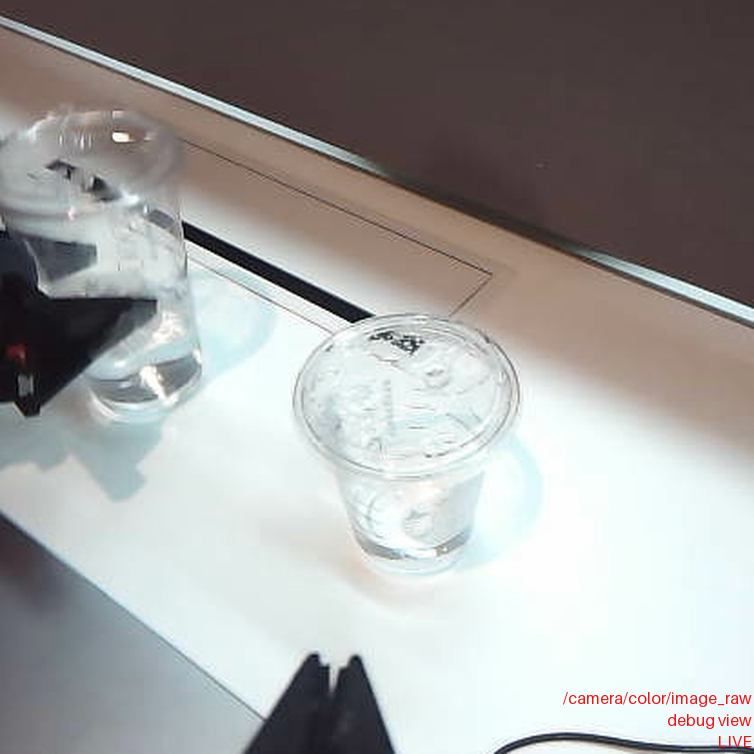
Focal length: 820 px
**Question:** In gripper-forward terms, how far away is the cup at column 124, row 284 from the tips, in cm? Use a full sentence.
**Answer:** For the fingertips to be even with the cup at column 124, row 284, the arm must advance 30.5 centimeters.

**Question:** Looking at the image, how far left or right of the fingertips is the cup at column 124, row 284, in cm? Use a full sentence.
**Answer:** Lining my fingers up with the cup at column 124, row 284 takes a sideways move of 14.1 centimeters left.

